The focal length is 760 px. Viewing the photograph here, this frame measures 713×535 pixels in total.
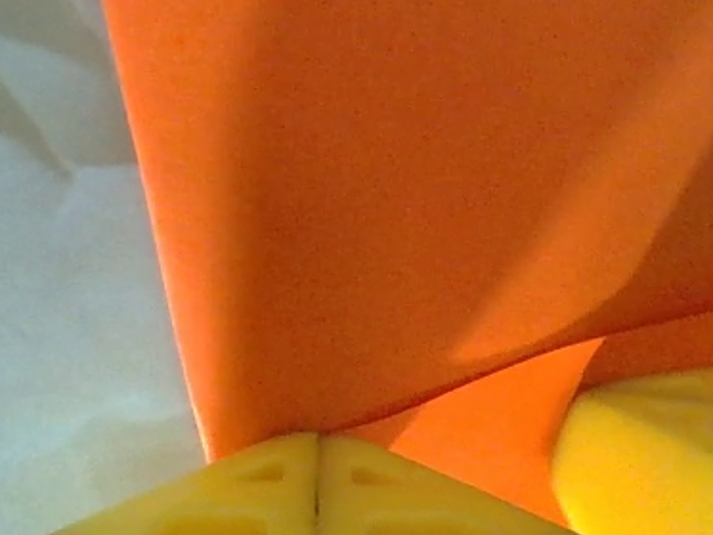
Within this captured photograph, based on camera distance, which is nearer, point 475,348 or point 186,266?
point 186,266

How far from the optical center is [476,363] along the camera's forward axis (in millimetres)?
102

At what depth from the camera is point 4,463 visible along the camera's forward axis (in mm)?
78

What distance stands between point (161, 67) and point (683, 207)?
7.6cm

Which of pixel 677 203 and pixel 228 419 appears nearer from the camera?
pixel 228 419

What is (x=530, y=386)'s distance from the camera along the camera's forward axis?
10.7cm

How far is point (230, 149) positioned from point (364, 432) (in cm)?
4.1

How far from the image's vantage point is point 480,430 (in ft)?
0.35

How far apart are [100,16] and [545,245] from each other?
0.06 meters

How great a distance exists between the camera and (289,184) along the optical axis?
0.264 ft

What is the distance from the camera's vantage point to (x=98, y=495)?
8.5cm

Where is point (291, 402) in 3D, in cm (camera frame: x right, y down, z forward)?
(-0.8, 1.6, 9.1)

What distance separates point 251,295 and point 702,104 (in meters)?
0.07

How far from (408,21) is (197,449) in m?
0.05

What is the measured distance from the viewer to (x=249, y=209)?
7.9cm

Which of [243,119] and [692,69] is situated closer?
[243,119]

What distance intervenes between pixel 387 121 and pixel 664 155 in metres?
0.04

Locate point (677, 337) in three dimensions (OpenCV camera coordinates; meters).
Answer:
(0.048, 0.010, 0.116)

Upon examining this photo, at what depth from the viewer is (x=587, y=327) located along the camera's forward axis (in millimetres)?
109

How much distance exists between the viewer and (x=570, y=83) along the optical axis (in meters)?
0.09

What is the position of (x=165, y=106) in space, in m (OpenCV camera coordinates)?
(-0.019, -0.016, 0.072)
